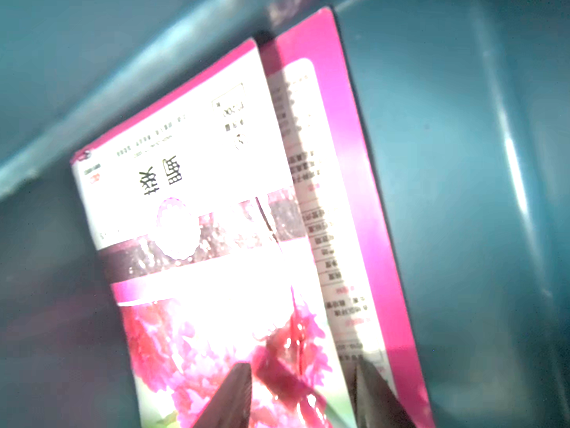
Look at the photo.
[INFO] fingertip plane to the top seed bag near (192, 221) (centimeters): 2.9
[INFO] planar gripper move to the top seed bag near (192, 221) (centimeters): left 4.3 / up 4.3
